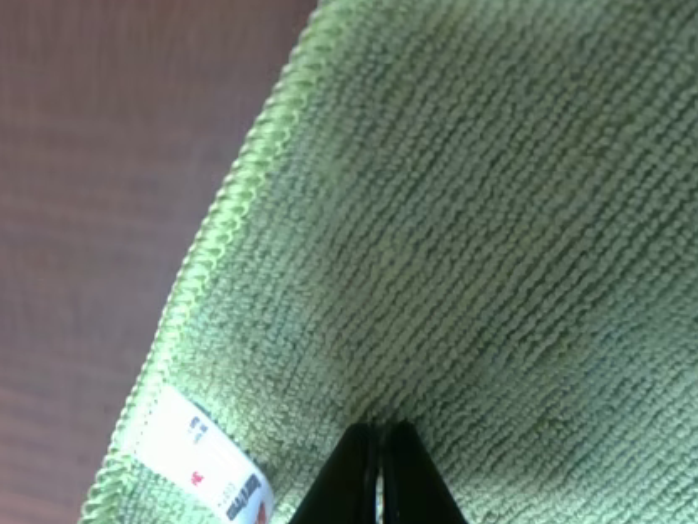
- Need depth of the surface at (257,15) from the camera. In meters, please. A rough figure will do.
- Approximately 0.08 meters.
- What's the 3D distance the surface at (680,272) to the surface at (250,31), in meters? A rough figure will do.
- Approximately 0.07 meters.
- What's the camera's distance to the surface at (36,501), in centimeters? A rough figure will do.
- Approximately 12 centimeters.
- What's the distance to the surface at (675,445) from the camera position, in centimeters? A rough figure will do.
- Approximately 8 centimeters.
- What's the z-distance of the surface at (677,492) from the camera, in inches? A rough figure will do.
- Approximately 3 inches.
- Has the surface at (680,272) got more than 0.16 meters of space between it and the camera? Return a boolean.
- False
